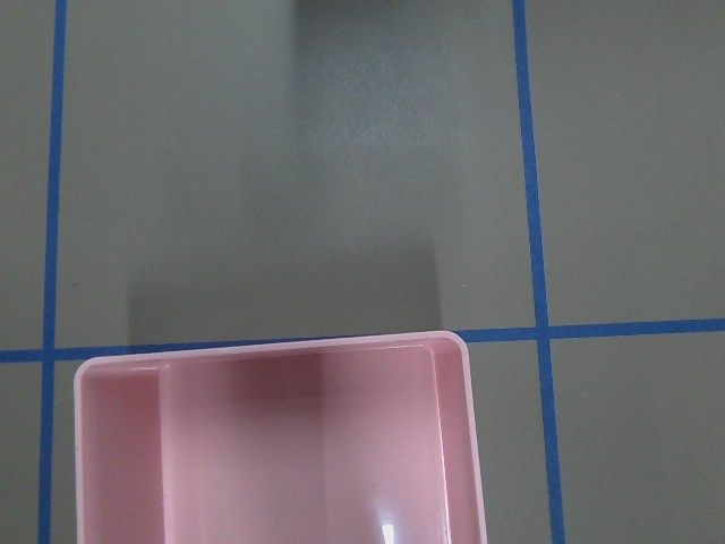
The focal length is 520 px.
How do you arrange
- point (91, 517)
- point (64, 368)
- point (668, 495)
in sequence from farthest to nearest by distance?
point (64, 368) → point (668, 495) → point (91, 517)

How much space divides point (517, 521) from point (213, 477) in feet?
0.792

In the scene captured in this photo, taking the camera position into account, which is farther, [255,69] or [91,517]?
[255,69]

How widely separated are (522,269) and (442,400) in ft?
0.410

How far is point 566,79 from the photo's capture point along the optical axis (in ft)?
1.457

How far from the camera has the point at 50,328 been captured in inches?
17.18

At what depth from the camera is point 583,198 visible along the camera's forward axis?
43.3cm

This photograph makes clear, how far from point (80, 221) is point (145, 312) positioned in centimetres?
9.7

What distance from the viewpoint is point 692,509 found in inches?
15.93

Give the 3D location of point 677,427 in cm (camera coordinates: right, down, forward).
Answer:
(24.7, 12.4, 41.2)

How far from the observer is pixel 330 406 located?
42.0cm

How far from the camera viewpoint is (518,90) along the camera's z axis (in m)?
0.445

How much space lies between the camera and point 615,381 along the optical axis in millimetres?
417

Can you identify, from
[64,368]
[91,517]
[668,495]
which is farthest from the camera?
[64,368]

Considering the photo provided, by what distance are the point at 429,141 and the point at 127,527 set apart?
371mm

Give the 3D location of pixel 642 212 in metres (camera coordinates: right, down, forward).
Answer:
(0.229, -0.048, 0.430)

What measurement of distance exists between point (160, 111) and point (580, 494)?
46.8 cm

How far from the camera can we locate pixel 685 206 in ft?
1.409

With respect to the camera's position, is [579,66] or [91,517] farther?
[579,66]

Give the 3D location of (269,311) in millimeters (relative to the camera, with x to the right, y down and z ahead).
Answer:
(-78, 34, 432)

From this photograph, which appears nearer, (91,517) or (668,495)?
(91,517)

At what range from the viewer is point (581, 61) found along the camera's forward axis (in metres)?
0.445

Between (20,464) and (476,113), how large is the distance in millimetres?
475
